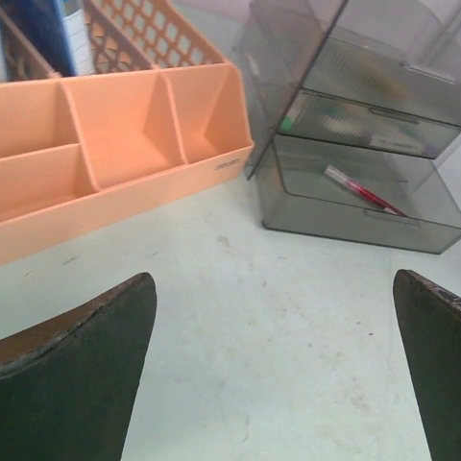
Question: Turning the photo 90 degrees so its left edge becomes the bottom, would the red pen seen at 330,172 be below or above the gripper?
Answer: Above.

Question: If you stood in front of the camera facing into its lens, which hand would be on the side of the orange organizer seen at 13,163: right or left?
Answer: Right.

